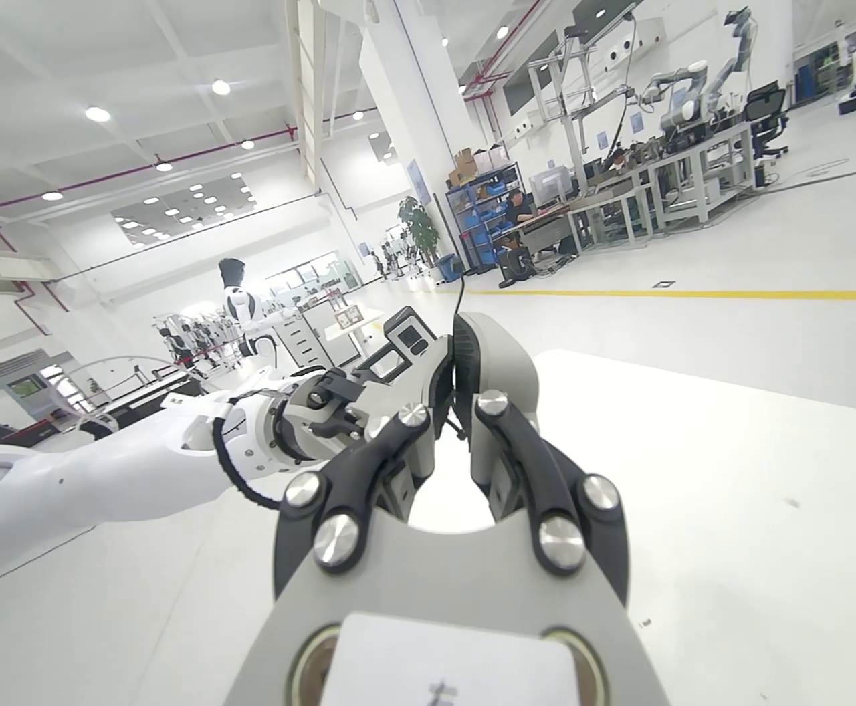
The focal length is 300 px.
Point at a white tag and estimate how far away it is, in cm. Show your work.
Position in the image: (384, 660)
Edge pixels: (333, 659), (572, 659)
Span in pixels = 572 - 333 = 239 px
Physical span ≈ 3.7 cm
Distance from the camera = focal length · physical span / span in pixels = 300 · 3.7 / 239 = 4.6 cm
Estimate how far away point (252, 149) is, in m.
6.292
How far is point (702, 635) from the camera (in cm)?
26.3
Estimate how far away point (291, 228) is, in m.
6.536
